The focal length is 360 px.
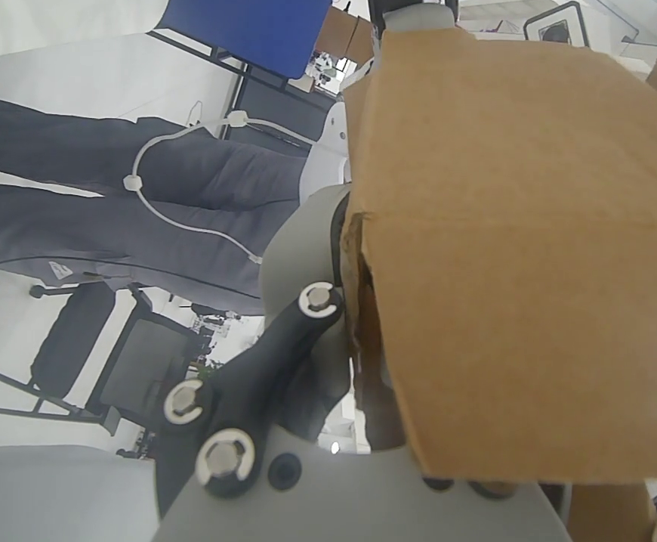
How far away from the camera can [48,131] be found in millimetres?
868

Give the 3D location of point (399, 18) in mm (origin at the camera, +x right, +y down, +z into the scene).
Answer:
(37, -133, 171)

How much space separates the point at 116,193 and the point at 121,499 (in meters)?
0.761

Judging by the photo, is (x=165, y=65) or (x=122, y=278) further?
(x=165, y=65)

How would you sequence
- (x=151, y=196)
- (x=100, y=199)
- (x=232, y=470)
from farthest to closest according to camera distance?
1. (x=151, y=196)
2. (x=100, y=199)
3. (x=232, y=470)

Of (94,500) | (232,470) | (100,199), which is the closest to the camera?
(232,470)

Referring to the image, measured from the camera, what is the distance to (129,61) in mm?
1819

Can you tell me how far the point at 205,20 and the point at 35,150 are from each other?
2.050ft

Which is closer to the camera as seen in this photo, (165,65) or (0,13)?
(0,13)

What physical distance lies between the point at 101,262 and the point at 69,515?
573 millimetres

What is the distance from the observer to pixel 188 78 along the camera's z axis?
2754mm

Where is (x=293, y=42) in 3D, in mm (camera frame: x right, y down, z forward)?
(-60, -367, 548)

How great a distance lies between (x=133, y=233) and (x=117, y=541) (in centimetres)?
60.2

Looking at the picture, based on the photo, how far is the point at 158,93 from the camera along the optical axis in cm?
232.1

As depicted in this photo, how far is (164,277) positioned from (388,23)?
77.3 cm

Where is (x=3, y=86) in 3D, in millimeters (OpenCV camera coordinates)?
(-1034, -573, 1115)

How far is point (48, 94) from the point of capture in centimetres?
133.9

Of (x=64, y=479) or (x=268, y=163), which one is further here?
(x=268, y=163)

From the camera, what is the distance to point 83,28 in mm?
300

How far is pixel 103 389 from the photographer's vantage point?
1439mm

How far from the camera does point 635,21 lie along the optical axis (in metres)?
4.187

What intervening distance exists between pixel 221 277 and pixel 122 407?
3.134 ft

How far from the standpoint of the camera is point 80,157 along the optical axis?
0.869 metres
